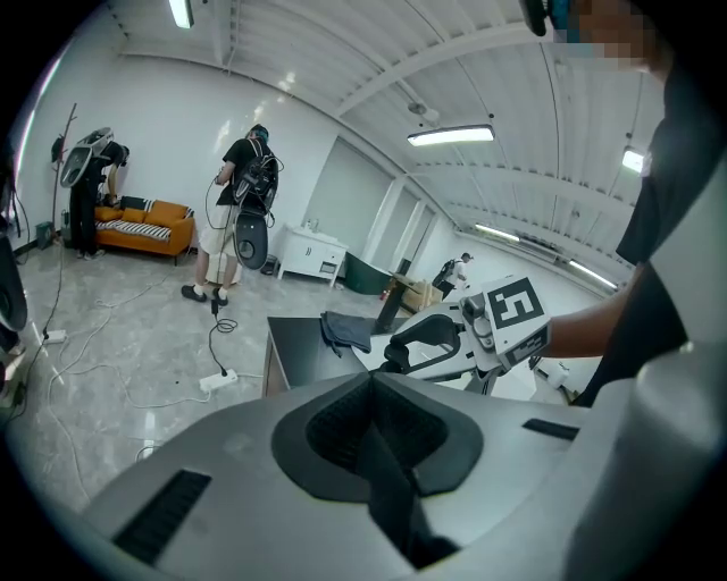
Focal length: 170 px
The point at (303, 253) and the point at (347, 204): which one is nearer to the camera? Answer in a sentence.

Of the point at (303, 253) and the point at (347, 204), nearest the camera position is the point at (303, 253).

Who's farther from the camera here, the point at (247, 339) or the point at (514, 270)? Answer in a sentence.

Between the point at (247, 339) and the point at (514, 270), the greater distance from the camera belongs to the point at (514, 270).

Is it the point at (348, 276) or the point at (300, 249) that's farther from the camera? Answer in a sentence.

Of the point at (348, 276) and the point at (300, 249), the one with the larger depth is the point at (348, 276).

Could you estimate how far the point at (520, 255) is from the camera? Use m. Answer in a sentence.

From where the picture was taken, the point at (520, 255) is about 3.55 m away.

